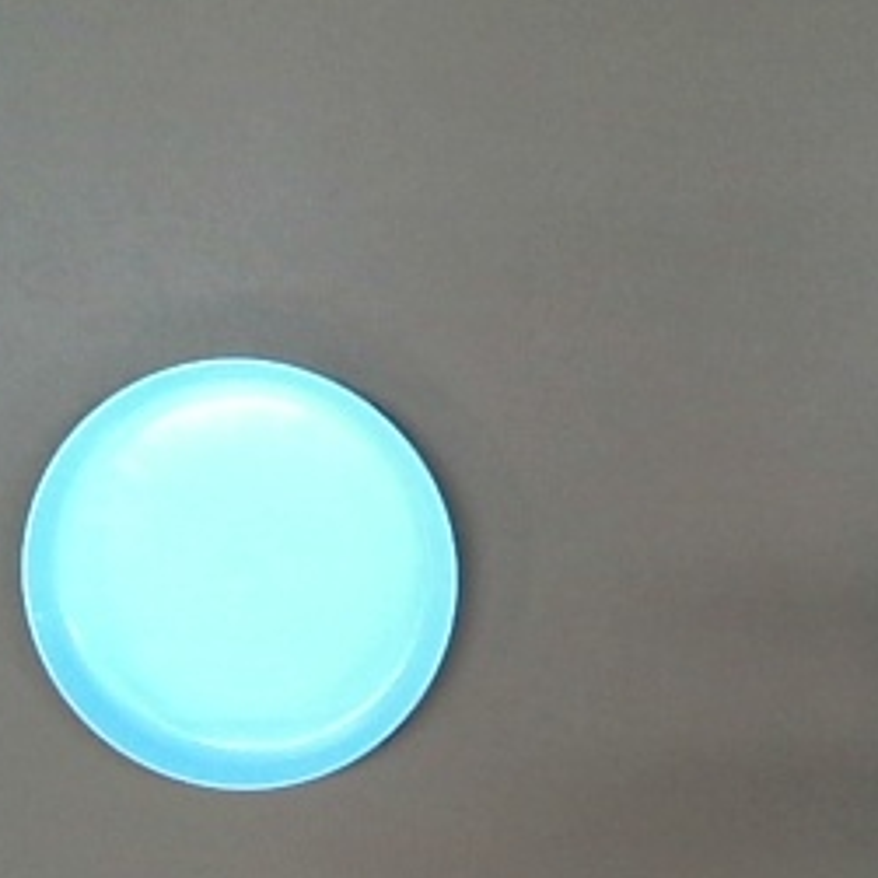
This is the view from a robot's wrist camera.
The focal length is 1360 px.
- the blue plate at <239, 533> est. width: 19cm.
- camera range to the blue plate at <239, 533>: 59cm.
